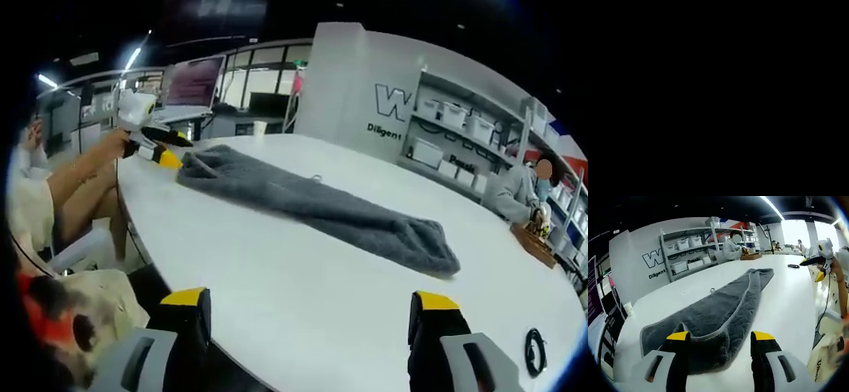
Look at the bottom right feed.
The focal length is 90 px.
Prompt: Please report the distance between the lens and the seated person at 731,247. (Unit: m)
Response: approx. 1.452m

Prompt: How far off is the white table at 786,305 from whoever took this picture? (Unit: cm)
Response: approx. 21.3cm

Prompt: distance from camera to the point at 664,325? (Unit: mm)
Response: approx. 236mm

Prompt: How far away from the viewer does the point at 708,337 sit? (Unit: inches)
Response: approx. 5.6in

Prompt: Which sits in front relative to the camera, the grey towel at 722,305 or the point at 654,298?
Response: the grey towel at 722,305

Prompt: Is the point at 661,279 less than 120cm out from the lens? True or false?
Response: false

